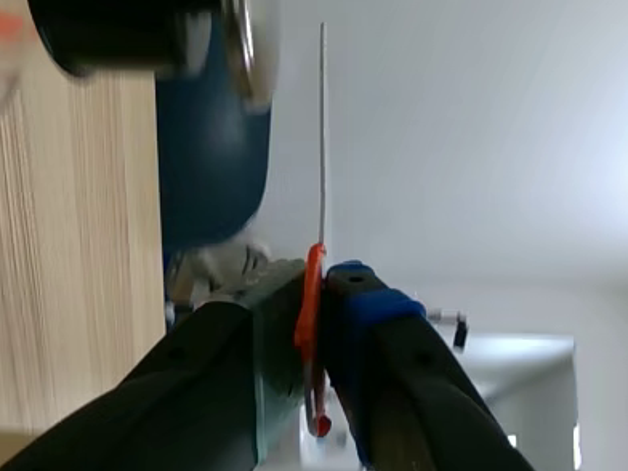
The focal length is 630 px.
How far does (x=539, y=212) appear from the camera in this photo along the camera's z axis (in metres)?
1.90

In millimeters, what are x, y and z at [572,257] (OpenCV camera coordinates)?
(931, 77, 2179)

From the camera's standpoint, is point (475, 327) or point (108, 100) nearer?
point (108, 100)

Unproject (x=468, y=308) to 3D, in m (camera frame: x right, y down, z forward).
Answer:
(0.633, 0.299, 2.514)

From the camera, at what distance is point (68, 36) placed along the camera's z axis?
0.12 meters

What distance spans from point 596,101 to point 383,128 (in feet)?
1.69

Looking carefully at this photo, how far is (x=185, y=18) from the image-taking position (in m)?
0.12

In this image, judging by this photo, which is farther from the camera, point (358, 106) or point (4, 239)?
point (358, 106)

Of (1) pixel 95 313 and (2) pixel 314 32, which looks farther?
(2) pixel 314 32

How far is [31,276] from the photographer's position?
0.36m

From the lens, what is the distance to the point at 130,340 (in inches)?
19.44

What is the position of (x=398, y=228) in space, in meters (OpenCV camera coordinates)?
(0.286, -0.023, 2.112)

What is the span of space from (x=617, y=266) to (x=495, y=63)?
49.09 inches

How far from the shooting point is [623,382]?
7.678 feet

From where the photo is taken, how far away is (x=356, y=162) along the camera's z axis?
1756 millimetres

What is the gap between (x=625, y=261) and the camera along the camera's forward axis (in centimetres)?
217.8

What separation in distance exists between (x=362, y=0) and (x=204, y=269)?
1.44m

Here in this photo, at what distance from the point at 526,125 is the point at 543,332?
1.21m

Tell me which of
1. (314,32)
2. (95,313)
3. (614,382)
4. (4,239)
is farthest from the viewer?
(614,382)

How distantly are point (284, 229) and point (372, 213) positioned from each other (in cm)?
34.2

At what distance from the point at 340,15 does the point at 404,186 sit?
69.3cm

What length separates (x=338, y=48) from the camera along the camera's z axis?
135.1 cm

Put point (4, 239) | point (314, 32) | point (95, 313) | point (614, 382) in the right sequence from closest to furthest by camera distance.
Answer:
point (4, 239) → point (95, 313) → point (314, 32) → point (614, 382)
